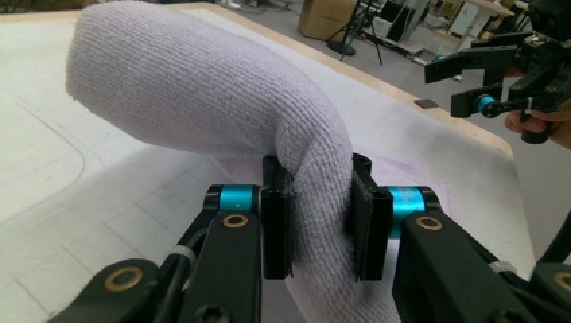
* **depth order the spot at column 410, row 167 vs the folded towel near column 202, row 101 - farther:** The spot at column 410, row 167.
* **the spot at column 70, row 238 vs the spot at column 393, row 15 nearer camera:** The spot at column 70, row 238.
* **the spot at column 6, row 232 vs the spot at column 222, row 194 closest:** The spot at column 222, row 194.
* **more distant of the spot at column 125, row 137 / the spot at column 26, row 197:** The spot at column 125, row 137.
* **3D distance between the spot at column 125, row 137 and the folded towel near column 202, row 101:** 14.7 centimetres.
